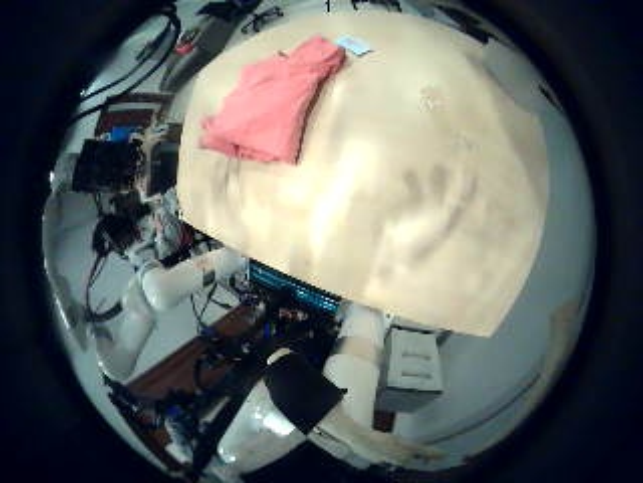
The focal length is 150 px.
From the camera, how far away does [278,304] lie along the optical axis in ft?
1.34

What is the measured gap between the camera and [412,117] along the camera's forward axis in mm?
178

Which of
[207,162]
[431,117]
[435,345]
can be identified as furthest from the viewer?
[435,345]

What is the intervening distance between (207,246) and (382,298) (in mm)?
2075

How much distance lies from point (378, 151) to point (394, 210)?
10.1 centimetres

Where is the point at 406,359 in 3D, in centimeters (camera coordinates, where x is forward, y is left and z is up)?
(73.1, -59.9, -81.0)

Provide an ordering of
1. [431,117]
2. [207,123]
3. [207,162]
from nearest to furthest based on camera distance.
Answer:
1. [431,117]
2. [207,123]
3. [207,162]

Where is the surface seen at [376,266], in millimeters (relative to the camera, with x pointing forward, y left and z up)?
(271, -113, -55)

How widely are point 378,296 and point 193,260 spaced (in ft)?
1.60

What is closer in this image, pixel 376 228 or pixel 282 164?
pixel 376 228

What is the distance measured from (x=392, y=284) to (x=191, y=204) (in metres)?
0.73

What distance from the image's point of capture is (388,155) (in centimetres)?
21.4

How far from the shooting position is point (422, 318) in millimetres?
253

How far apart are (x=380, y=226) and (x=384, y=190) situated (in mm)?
62

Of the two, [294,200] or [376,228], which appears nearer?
[376,228]

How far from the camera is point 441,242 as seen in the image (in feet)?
0.70

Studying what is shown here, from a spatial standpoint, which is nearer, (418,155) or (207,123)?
(418,155)

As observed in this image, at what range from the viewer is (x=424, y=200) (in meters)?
0.21

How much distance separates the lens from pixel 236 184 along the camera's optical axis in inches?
14.22

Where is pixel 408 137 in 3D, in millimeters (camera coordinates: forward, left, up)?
(192, -149, 161)

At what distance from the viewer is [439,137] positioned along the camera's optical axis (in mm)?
170

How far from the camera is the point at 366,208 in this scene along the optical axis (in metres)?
0.25

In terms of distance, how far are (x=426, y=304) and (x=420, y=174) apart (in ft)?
0.81
